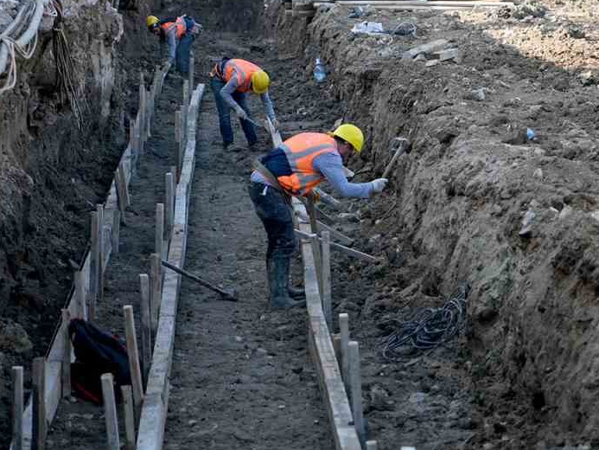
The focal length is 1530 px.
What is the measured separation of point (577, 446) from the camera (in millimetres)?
7277

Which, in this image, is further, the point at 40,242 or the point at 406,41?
the point at 406,41

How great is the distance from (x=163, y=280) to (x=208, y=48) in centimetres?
1668

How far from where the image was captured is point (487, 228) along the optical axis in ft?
32.6

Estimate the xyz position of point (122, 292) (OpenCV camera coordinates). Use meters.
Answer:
(-1.40, 0.53, 12.17)

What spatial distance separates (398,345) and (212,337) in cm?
154

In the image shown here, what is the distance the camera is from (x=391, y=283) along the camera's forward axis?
11718mm

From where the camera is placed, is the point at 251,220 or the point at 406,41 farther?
the point at 406,41

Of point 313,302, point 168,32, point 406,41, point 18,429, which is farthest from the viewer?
point 168,32

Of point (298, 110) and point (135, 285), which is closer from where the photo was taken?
point (135, 285)

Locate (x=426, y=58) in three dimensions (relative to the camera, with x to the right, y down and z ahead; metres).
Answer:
(1.39, -1.82, 16.72)

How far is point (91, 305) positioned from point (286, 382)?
5.70 ft

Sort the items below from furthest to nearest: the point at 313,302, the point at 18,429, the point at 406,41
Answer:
the point at 406,41, the point at 313,302, the point at 18,429

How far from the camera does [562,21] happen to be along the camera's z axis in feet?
66.3

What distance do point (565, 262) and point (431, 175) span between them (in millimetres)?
3803

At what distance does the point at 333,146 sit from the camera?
11359 millimetres

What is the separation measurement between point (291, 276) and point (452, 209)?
1889 mm

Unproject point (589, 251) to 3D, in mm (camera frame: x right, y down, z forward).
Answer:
(1498, 135, 7919)

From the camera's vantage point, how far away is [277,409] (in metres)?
9.47

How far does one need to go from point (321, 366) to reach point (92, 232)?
2.98 m

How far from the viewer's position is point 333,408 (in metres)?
8.36

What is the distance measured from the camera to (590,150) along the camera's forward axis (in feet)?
36.1

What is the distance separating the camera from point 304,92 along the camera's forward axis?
21.3 metres
